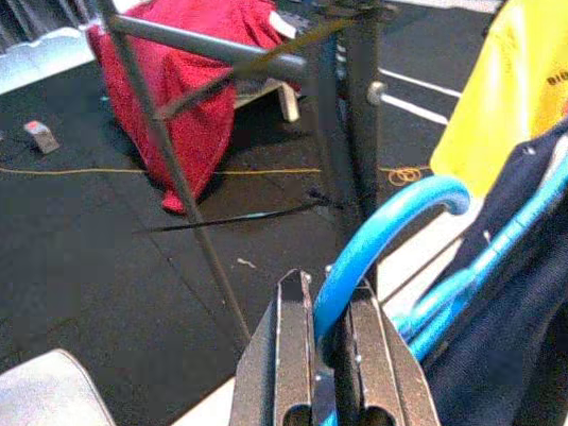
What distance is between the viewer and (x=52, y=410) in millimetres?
664

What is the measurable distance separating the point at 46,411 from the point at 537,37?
891 mm

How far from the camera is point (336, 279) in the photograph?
0.282 ft

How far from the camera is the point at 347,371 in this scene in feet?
0.260

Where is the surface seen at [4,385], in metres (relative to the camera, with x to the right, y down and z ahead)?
(-0.456, 0.281, 0.710)

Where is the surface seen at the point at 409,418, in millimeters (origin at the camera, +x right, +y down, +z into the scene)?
(20, 32, 68)

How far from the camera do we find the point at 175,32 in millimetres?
378

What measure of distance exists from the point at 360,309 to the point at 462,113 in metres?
0.625

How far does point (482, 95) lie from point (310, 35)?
48.7 centimetres

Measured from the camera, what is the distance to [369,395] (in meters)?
0.070

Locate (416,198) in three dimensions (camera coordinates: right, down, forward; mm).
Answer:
(27, -3, 88)

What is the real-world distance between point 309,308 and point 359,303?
1.0cm

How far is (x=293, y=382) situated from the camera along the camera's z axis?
0.240 ft

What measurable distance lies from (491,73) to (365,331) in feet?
2.027

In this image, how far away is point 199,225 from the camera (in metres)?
0.586

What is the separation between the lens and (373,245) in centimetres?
8.4

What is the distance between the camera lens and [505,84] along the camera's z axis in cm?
58.2
